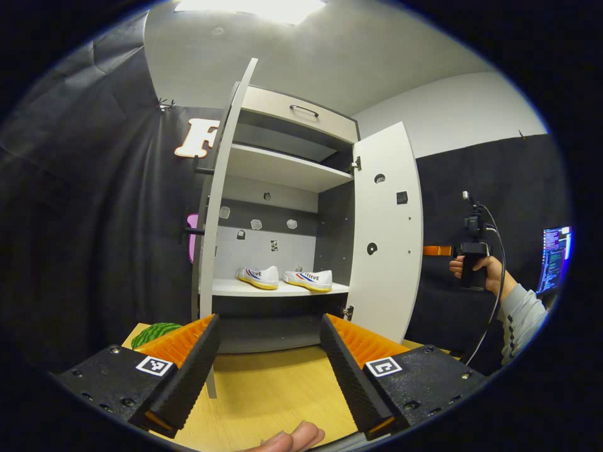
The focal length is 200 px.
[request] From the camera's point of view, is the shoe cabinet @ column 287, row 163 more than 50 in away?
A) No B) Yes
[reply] A
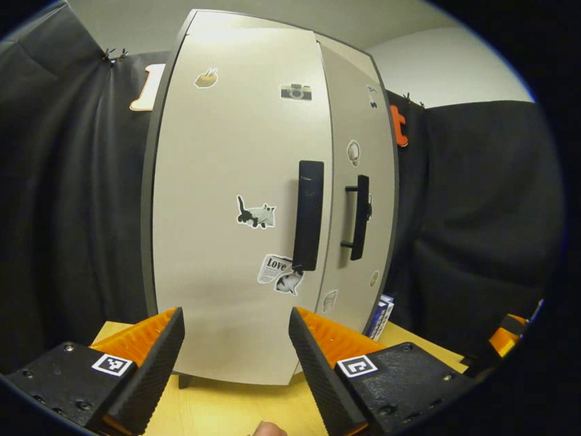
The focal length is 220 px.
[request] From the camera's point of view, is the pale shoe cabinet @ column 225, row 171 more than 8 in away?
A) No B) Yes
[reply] B
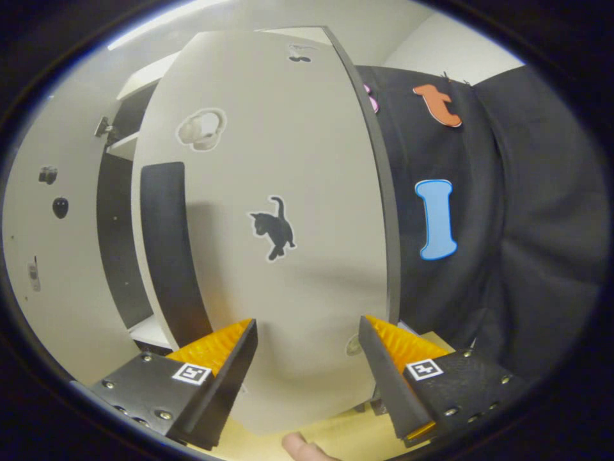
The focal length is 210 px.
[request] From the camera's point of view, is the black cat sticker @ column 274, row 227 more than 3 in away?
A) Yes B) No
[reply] A
